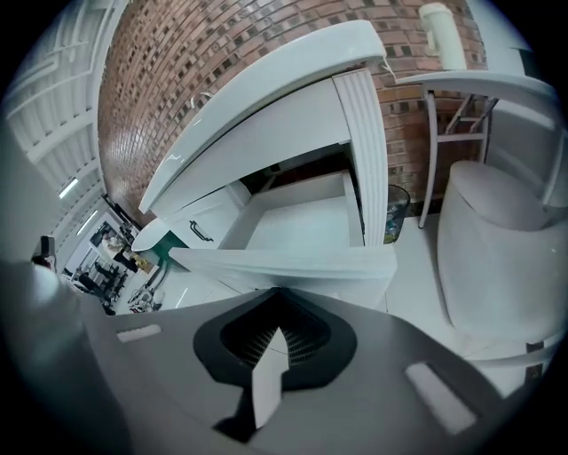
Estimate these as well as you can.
What distance separates the spot at pixel (243, 135) from the camera?
about 21.8cm
Compute the depth of the spot at pixel (242, 171) in camera coordinates.
about 27.8cm
Quick one: how much further out is the spot at pixel (186, 197) than the spot at pixel (247, 149)?
about 15.4cm
distance from camera to the spot at pixel (264, 157)?
about 24.5cm
